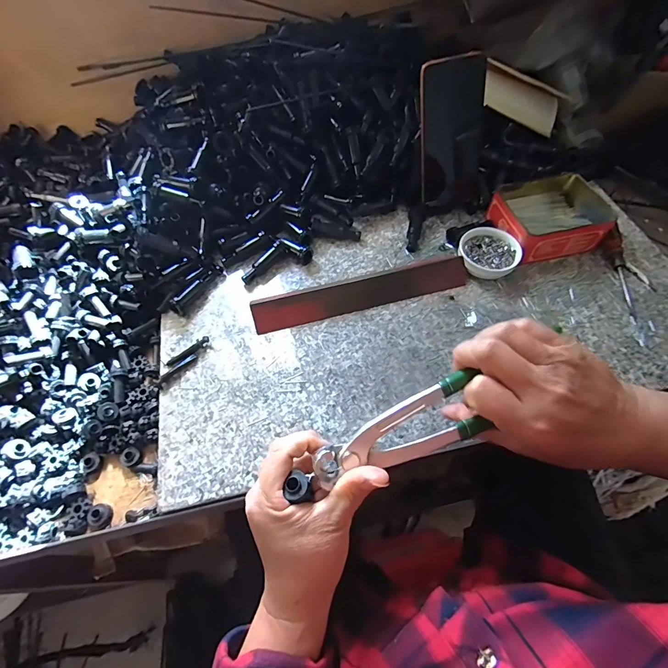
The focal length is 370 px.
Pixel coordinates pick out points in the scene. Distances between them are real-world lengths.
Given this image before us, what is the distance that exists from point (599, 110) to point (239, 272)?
0.661 m

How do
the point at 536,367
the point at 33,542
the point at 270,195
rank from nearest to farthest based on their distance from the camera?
the point at 536,367 < the point at 33,542 < the point at 270,195

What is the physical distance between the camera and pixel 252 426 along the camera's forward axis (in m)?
0.369

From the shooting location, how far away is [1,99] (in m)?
0.561

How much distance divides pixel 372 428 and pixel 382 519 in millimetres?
889

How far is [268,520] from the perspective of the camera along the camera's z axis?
23.1cm

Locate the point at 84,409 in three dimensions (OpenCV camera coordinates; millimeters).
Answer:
(-259, 78, 381)

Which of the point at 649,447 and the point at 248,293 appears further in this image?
the point at 248,293

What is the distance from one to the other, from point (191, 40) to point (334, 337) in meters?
0.505

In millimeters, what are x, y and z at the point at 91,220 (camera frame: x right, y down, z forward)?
(-298, -139, 452)

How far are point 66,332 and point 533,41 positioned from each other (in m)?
0.776

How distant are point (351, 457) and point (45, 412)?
0.329 metres

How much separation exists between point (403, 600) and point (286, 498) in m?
0.259

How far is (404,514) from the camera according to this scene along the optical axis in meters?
1.002

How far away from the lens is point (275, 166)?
20.20 inches

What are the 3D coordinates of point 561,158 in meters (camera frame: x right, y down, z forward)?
(0.347, -0.267, 0.562)

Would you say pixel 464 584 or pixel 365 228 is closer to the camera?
pixel 464 584

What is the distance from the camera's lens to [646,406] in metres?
0.239

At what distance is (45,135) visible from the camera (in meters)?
0.590

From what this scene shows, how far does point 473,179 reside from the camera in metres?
0.515

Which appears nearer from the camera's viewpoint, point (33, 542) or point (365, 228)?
point (33, 542)

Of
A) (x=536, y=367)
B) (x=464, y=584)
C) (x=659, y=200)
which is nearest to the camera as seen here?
(x=536, y=367)

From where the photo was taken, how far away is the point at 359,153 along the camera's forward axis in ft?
1.658
